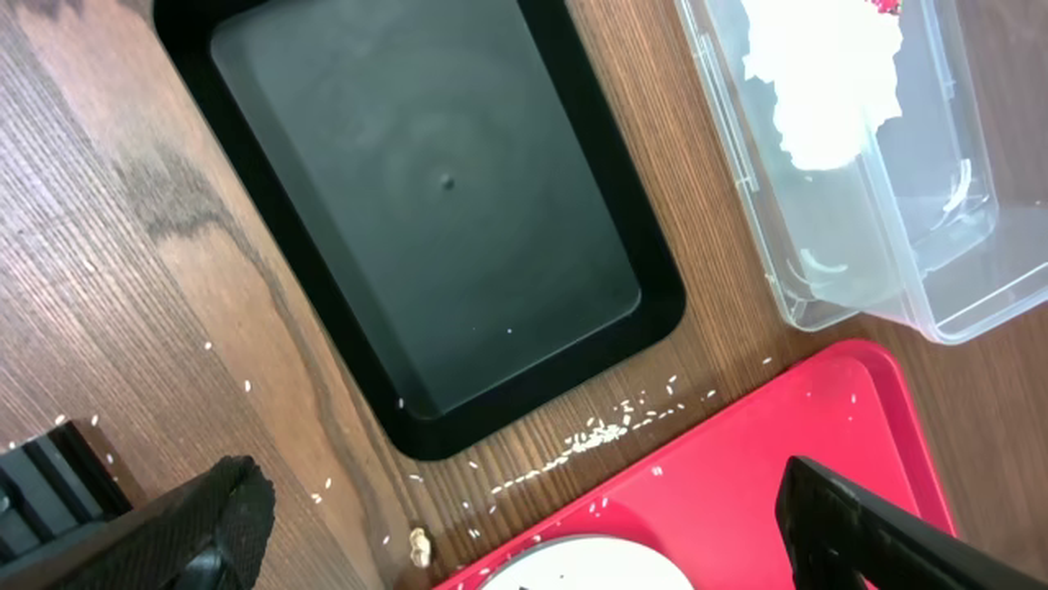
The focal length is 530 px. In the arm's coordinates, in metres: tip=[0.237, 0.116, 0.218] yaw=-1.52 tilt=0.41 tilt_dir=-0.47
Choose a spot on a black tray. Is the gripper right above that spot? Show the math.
Black tray: pixel (410, 117)
Spot straight below the gripper: (442, 312)
Error right in the picture ≈ -0.017 m
Error up in the picture ≈ 0.112 m
Picture right, in the arm's axes = (cos(yaw), sin(yaw)) = (cos(-1.52), sin(-1.52)) = (0.051, -0.999)
Picture up, in the arm's axes = (-sin(yaw), cos(yaw)) = (0.999, 0.051)
Move = error right × picture right + error up × picture up = -0.017 × (0.051, -0.999) + 0.112 × (0.999, 0.051) = (0.111, 0.023) m
New position = tip + move = (0.237, 0.116) + (0.111, 0.023) = (0.348, 0.139) m
Length of the move = √(0.111² + 0.023²) = 0.113 m
Lined up (within 0.02 m)? 0.113 ≥ 0.02, so no
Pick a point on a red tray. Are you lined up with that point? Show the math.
Red tray: pixel (690, 502)
Spot straight below the gripper: (442, 312)
Error right in the picture ≈ 0.173 m
Error up in the picture ≈ -0.140 m
Picture right, in the arm's axes = (cos(yaw), sin(yaw)) = (cos(-1.52), sin(-1.52)) = (0.051, -0.999)
Picture up, in the arm's axes = (-sin(yaw), cos(yaw)) = (0.999, 0.051)
Move = error right × picture right + error up × picture up = 0.173 × (0.051, -0.999) + (-0.140) × (0.999, 0.051) = (-0.131, -0.180) m
New position = tip + move = (0.237, 0.116) + (-0.131, -0.180) = (0.106, -0.064) m
Length of the move = √((-0.131)² + (-0.180)²) = 0.223 m
Lined up (within 0.02 m)? 0.223 ≥ 0.02, so no
